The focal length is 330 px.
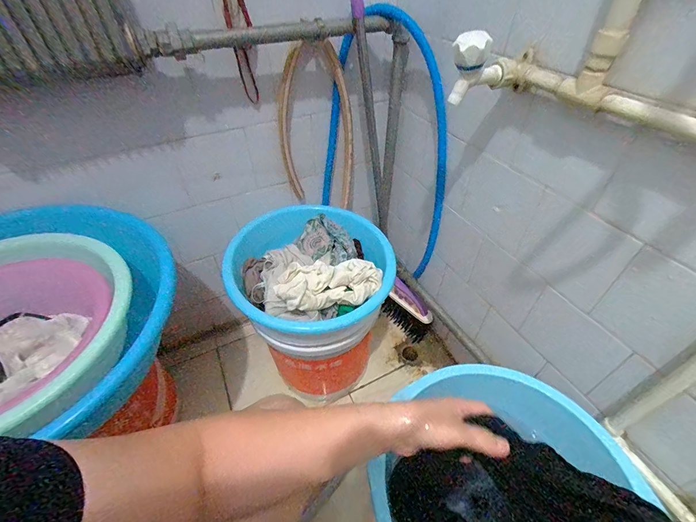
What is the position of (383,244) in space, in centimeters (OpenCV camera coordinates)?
(7.9, -3.7, 73.7)

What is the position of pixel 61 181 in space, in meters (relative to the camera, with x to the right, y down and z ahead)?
(-0.533, -0.147, 0.614)

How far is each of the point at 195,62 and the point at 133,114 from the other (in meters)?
0.14

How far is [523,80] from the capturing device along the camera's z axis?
0.46m

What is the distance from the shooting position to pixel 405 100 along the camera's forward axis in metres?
0.76

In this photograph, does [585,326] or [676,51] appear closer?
[676,51]

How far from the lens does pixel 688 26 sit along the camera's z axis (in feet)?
1.06

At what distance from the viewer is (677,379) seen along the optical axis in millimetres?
416

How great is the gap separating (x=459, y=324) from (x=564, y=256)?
360 millimetres

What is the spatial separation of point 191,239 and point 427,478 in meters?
0.70

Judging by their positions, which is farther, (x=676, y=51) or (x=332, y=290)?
(x=332, y=290)

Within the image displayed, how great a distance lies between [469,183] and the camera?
2.172 ft

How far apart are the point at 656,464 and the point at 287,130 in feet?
2.83

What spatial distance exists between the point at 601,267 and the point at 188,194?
791 mm

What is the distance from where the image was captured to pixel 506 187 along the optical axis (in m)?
0.59

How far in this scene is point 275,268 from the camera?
64.2 centimetres

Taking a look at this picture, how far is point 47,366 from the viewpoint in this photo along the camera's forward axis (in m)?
0.48

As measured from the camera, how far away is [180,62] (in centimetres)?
52.9

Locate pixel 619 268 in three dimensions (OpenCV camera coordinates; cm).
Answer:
(37.7, 1.0, 45.7)

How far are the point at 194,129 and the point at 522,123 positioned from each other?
1.940 feet

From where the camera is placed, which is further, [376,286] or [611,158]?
[376,286]

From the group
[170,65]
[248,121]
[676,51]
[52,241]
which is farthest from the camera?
[248,121]

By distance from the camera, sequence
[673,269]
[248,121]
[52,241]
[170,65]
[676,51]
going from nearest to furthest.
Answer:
[676,51] < [673,269] < [170,65] < [52,241] < [248,121]
